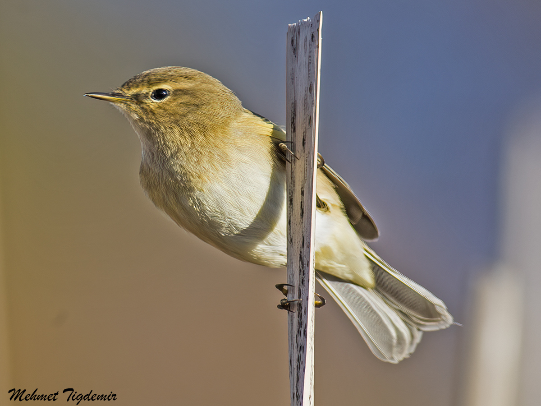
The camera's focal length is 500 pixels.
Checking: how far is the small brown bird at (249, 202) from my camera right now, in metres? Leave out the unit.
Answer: 0.121
